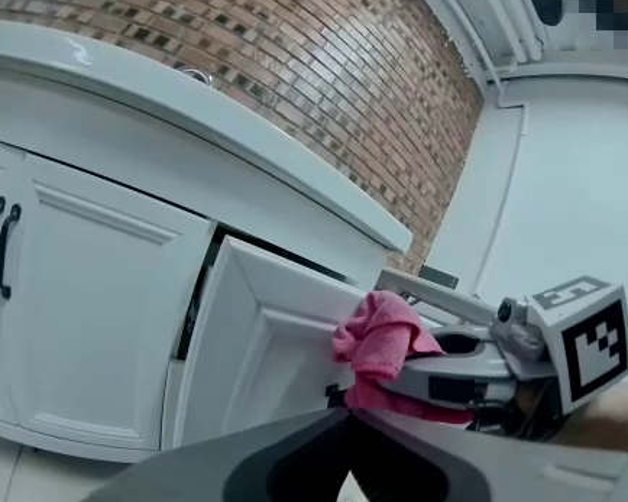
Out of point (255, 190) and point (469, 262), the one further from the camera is point (469, 262).
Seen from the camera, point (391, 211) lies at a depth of 1.080 m.
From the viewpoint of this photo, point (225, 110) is 0.251 m away.
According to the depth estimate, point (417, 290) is 0.668 m from the camera.
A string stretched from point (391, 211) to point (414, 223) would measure 0.203 m.
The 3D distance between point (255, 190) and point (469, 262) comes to 1.207 m.
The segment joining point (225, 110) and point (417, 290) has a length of 0.685 m.
